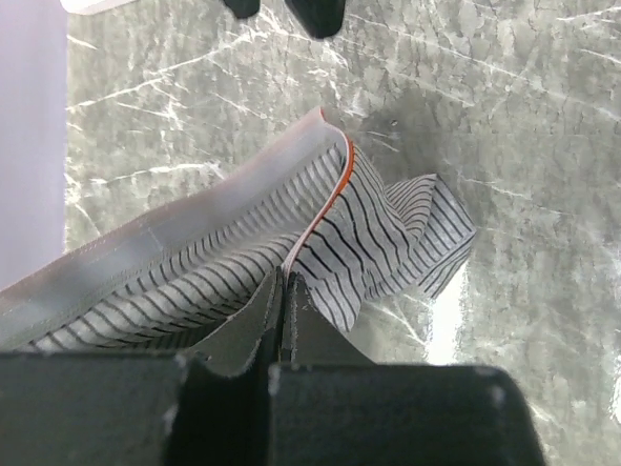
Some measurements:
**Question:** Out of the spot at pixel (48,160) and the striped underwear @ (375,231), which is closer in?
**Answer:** The nearer one is the striped underwear @ (375,231).

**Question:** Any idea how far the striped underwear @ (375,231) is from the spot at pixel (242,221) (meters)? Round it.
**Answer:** Approximately 0.08 m.

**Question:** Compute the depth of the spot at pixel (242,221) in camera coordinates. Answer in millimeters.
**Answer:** About 237 mm.

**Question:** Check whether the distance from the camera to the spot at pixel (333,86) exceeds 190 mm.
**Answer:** Yes.

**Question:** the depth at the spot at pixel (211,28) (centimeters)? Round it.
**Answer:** About 41 cm.

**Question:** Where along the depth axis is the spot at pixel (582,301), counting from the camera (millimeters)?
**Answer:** That's 278 mm.

